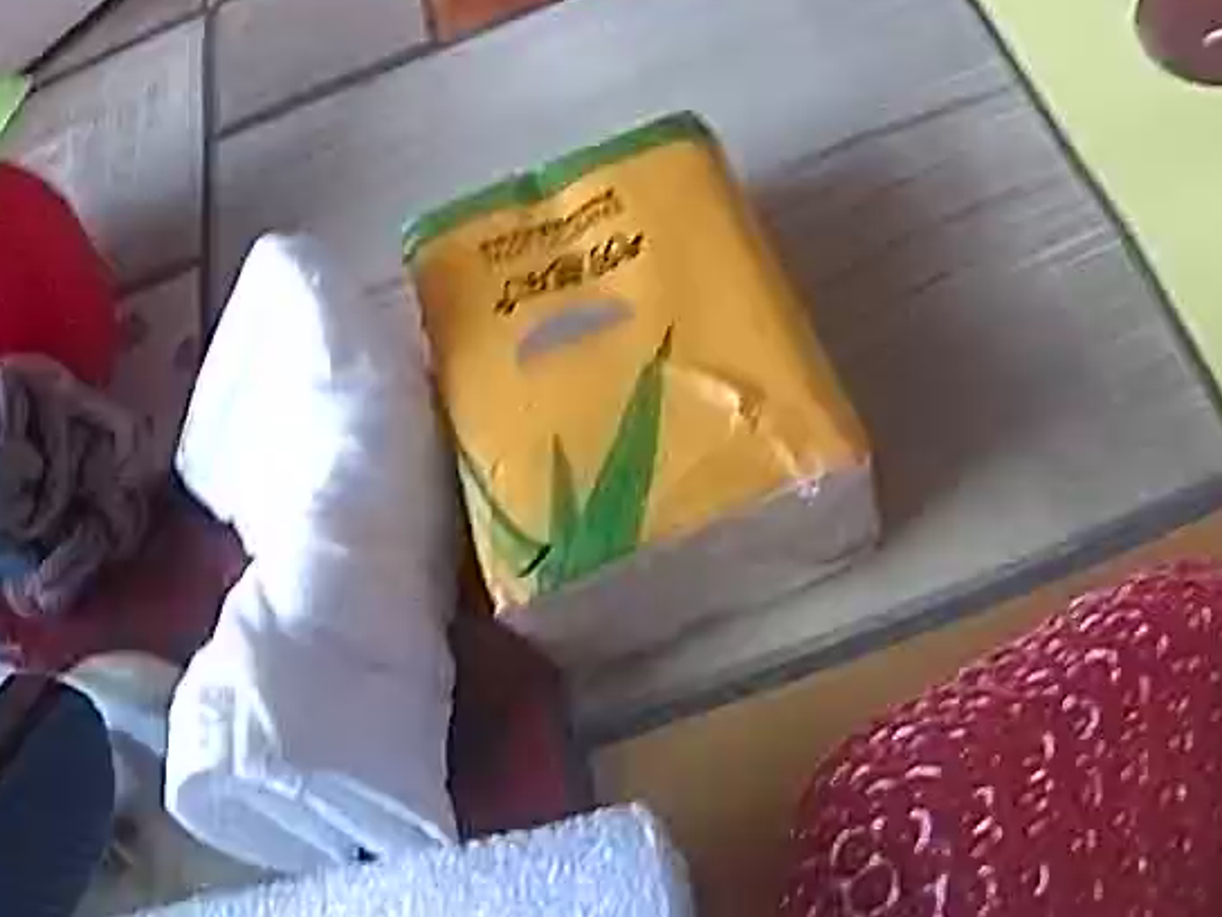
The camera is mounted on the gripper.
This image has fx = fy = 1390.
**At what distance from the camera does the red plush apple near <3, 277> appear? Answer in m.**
0.227

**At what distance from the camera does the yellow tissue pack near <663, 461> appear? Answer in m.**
0.179

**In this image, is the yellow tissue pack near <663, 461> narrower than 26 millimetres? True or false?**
False.

